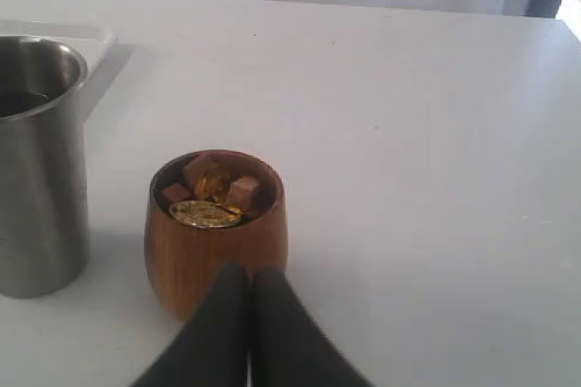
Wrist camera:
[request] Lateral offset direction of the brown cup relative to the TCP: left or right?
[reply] left
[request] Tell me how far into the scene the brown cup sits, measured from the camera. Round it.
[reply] 27 cm
